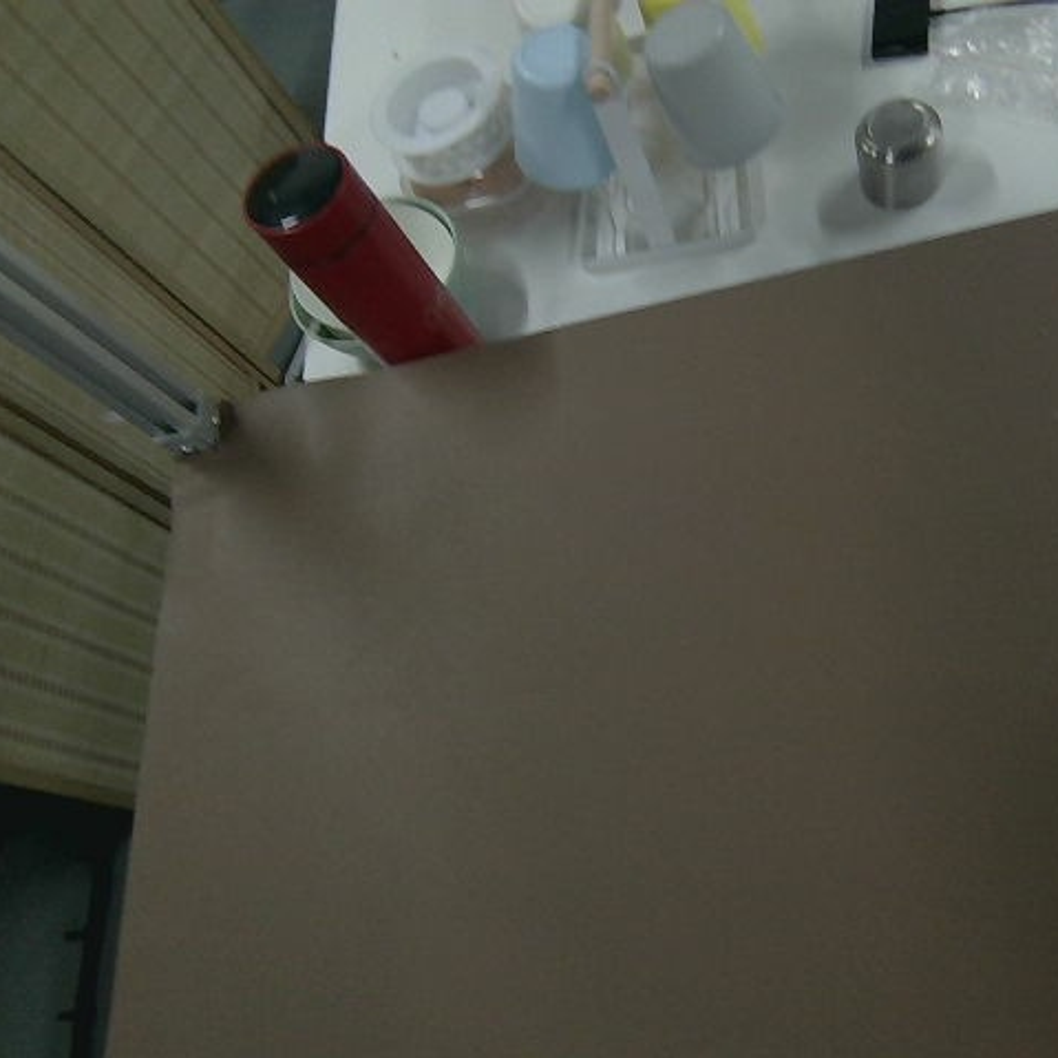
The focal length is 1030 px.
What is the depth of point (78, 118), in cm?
137.0
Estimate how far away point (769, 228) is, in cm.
73.2
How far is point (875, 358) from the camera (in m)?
0.554
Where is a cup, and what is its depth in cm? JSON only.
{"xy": [718, 98], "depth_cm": 61.7}
